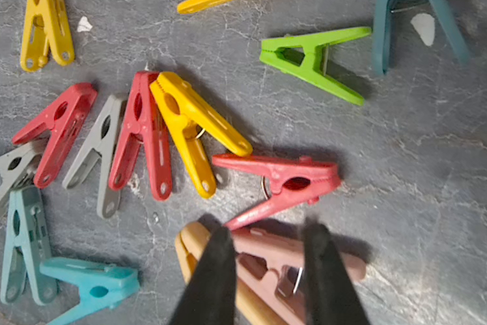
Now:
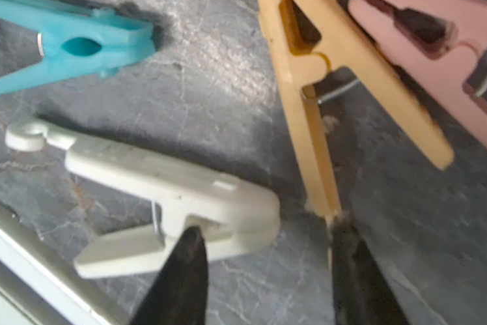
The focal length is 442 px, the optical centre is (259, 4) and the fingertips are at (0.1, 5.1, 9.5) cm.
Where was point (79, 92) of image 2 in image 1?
[103, 318]
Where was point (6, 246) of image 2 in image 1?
out of view
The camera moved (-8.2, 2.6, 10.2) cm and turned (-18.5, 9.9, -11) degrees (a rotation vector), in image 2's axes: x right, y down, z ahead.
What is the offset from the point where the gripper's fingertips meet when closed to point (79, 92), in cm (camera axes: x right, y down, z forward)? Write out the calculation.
Match in image 1: (103, 318)
Lens distortion: small
Without the rotation = (103, 318) rotated by (18.5, -9.9, 11) degrees = (0, 117)
Shift in x = 0 - 79 = -79 px
Pixels from centre = 0 - 259 = -259 px
Depth = (focal length × move right - pixels from centre × move ahead) / shift = (442 × (-8.2) - (-259) × 10.2) / (-79) = (-3624.4 - (-2641.8)) / (-79) = -982.6 / (-79) = 12.4 cm
Right of the camera ≈ -5.1 cm
Down from the camera ≈ 2.3 cm
Offset = (right, down, depth) - fingertips = (-5.1, 2.3, 12.4) - (0.1, 5.1, 9.5) = (-5.2, -2.8, 2.9) cm
If I closed now, would that point be between the fingertips? no
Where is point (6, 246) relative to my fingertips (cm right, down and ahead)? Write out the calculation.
Match in image 1: out of view, so can't triangulate
Depth ≈ 13.8 cm
Right of the camera ≈ -7.9 cm
Down from the camera ≈ 7.1 cm
Offset = (right, down, depth) - fingertips = (-7.9, 7.1, 13.8) - (0.1, 5.1, 9.5) = (-8.0, 2.0, 4.3) cm
If I closed now, would that point be between the fingertips? no
